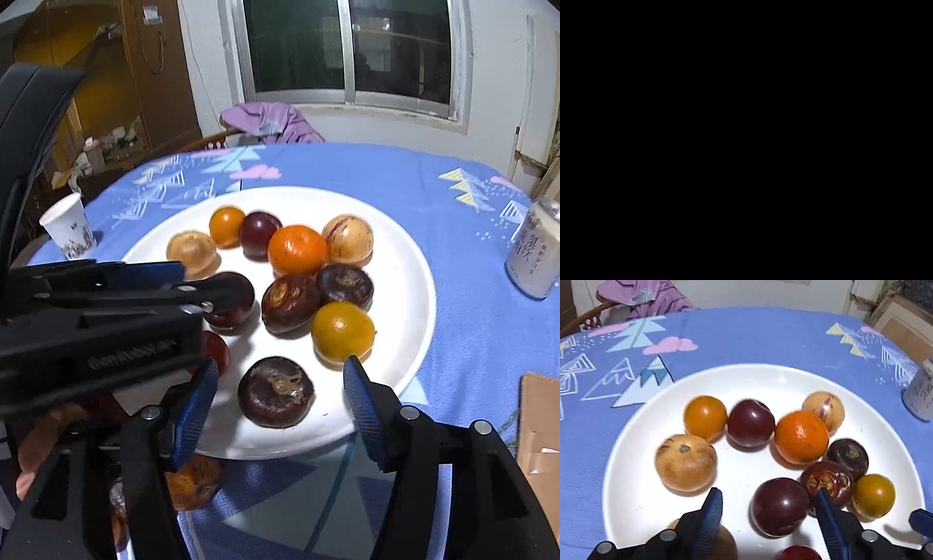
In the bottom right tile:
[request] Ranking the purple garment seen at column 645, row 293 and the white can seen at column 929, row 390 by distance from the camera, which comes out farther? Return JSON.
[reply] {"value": "purple garment"}
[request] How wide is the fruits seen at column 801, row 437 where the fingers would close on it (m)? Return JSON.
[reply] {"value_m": 0.044}
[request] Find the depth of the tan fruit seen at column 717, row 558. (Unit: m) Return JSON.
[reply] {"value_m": 0.104}
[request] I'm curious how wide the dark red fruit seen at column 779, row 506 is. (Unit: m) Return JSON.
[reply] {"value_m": 0.035}
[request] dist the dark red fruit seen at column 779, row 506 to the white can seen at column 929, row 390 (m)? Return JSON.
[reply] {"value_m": 0.279}
